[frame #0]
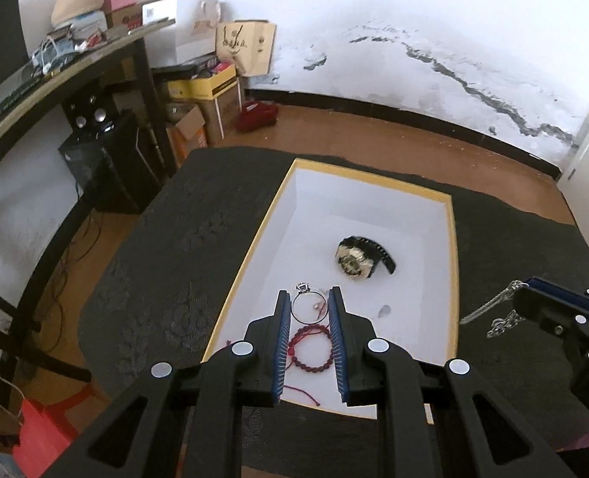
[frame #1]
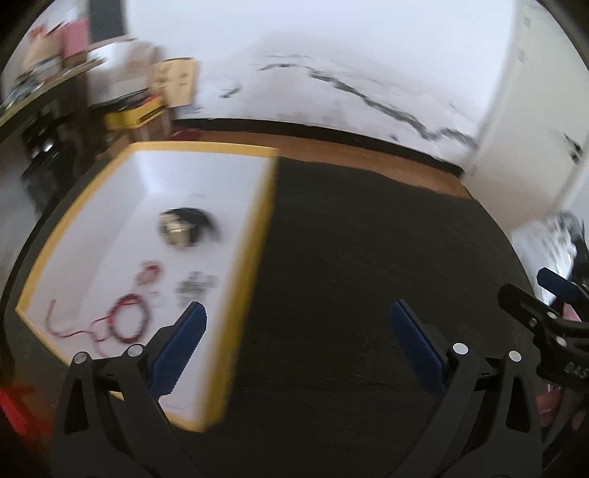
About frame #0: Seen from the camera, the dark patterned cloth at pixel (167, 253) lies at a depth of 41.0 cm.
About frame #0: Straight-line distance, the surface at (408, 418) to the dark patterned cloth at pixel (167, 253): 43.5 cm.
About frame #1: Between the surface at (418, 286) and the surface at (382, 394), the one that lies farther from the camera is the surface at (418, 286).
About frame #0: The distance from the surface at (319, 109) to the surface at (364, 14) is 69.7 cm.
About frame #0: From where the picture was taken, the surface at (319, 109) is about 156.1 cm away.
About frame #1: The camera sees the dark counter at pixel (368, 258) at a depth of 32.8 cm.
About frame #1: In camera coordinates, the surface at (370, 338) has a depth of 24.7 cm.
